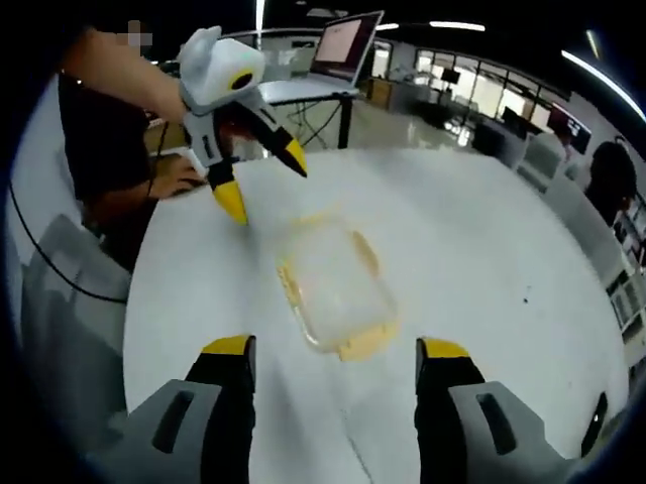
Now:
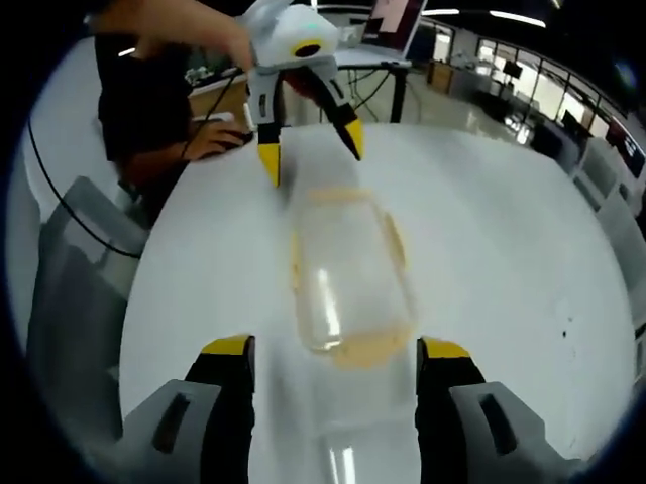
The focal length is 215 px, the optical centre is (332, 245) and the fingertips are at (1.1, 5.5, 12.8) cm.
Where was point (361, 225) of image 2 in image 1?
[335, 245]
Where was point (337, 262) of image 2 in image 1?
[320, 277]
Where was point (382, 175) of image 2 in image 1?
[342, 199]
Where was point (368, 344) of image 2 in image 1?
[362, 338]
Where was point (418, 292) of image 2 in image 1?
[395, 293]
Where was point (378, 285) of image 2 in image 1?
[359, 291]
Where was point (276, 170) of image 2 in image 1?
[239, 207]
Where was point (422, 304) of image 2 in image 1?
[400, 302]
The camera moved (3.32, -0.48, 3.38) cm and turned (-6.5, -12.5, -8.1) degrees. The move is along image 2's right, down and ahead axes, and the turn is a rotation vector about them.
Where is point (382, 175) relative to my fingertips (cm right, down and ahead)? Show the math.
Match in image 1: (342, 199)
Lens distortion: too large to triangulate
Depth by eye ≈ 29.4 cm
Right of the camera ≈ 7.2 cm
Down from the camera ≈ -10.1 cm
Offset = (right, down, depth) − fingertips = (7.2, -10.1, 29.4) − (1.1, 5.5, 12.8) = (6.1, -15.6, 16.6) cm
Is that point where the fingertips would close? no
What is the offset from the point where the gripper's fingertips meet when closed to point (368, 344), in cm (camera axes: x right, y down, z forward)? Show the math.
Match in image 1: (362, 338)
Lens distortion: small
Corrected for the turn = (362, 338) rotated by (6.5, 12.5, 8.1) degrees = (397, 321)
Disparity in x = 397 − 368 = 29 px
Pixels from centre = 397 − 332 = 65 px
Depth = (focal length × move right − pixels from centre × move ahead) ÷ disparity = (215 × 3.32 − 65 × 3.38) ÷ 29 = (713.8 − 219.7) ÷ 29 = 494.1 ÷ 29 = 17.0 cm
Right of the camera ≈ 3.1 cm
Down from the camera ≈ 8.6 cm
Offset = (right, down, depth) − fingertips = (3.1, 8.6, 17.0) − (1.1, 5.5, 12.8) = (2.0, 3.1, 4.2) cm
Is that point where the fingertips would close? no
